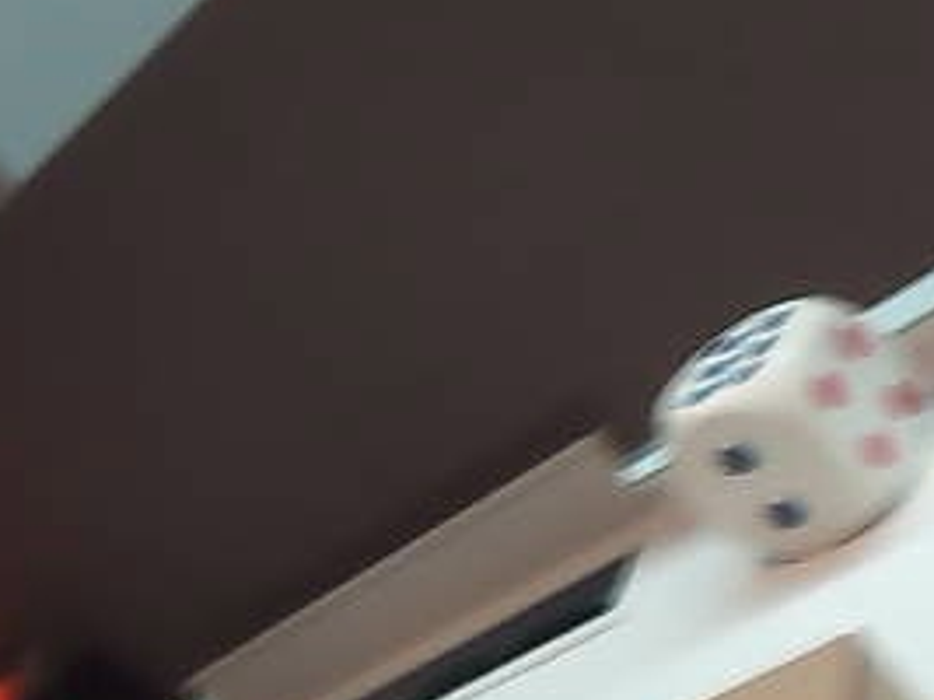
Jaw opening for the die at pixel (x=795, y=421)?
~4.3 inches
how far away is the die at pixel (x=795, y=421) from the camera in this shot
~25.0 inches
